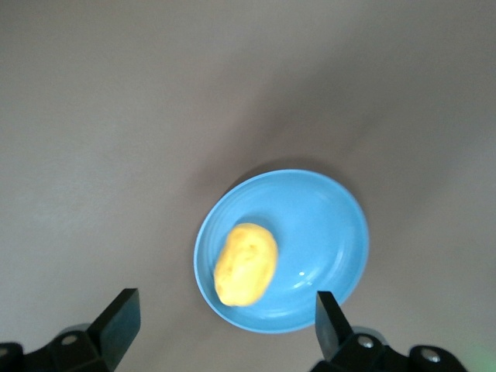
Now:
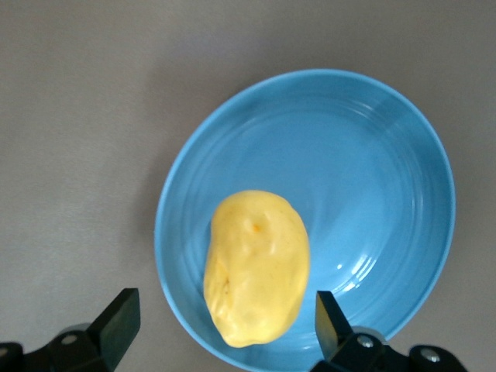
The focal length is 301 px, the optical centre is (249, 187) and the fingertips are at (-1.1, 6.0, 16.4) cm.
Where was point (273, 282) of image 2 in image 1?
[254, 275]
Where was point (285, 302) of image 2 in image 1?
[257, 286]
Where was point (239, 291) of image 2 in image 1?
[236, 275]
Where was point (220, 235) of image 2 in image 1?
[231, 245]
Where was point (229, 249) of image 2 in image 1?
[235, 253]
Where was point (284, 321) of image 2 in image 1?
[254, 296]
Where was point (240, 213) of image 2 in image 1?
[244, 236]
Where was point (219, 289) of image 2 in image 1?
[225, 272]
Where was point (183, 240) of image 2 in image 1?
[209, 238]
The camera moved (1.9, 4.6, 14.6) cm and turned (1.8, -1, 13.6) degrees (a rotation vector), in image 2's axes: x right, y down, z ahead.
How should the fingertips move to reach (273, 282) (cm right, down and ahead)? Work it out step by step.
In image 1: (254, 275)
Lens distortion: small
With the camera's turn undone = (254, 275) rotated by (-1.8, 1, -13.6) degrees = (281, 281)
Shift in x = 281 - 273 = 8 px, too small to triangulate
Depth ≈ 16.1 cm
Right of the camera = (x - centre x) × depth / focal length = (273 - 249) × 16.1 / 301 = 1.3 cm
Down from the camera = (y - centre y) × depth / focal length = (282 - 187) × 16.1 / 301 = 5.1 cm
Offset = (right, down, depth) - fingertips = (1.3, 5.1, 16.1) - (-1.1, 6.0, 16.4) = (2.4, -0.9, -0.3) cm
Would the fingertips close on that exact spot? maybe
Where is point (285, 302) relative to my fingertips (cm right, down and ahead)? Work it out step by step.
In image 1: (257, 286)
Lens distortion: small, but there's too little parallax to triangulate reliably
Depth ≈ 16.5 cm
Right of the camera = (x - centre x) × depth / focal length = (285 - 249) × 16.5 / 301 = 2.0 cm
Down from the camera = (y - centre y) × depth / focal length = (302 - 187) × 16.5 / 301 = 6.3 cm
Offset = (right, down, depth) - fingertips = (2.0, 6.3, 16.5) - (-1.1, 6.0, 16.4) = (3.1, 0.3, 0.1) cm
Would the fingertips close on that exact spot? maybe
